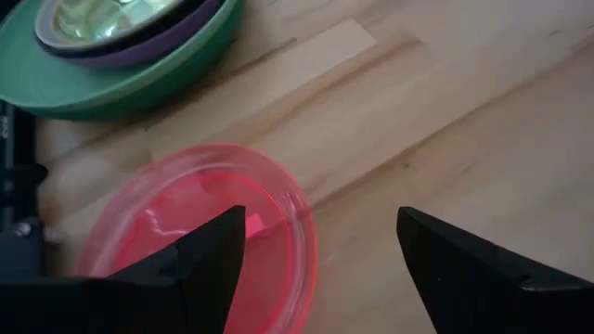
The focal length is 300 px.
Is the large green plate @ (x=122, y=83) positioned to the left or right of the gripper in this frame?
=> The side of the gripper that the large green plate @ (x=122, y=83) is on is the left.
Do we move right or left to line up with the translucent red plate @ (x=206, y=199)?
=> The translucent red plate @ (x=206, y=199) lies to the gripper's left.
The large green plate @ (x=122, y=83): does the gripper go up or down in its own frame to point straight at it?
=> In the gripper's frame, pointing straight at the large green plate @ (x=122, y=83) requires the gripper to move up.
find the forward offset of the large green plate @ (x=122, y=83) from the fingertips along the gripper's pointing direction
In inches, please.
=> The gripper's remaining advance to be level with the large green plate @ (x=122, y=83) is 4.9 in.
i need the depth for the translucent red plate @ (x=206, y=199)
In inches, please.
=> By my estimate, the translucent red plate @ (x=206, y=199) is 8.6 in from the camera.
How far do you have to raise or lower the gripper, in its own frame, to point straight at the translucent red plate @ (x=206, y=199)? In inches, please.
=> The gripper's vertical error to the translucent red plate @ (x=206, y=199), expressed in its own frame, is 1.5 in down.
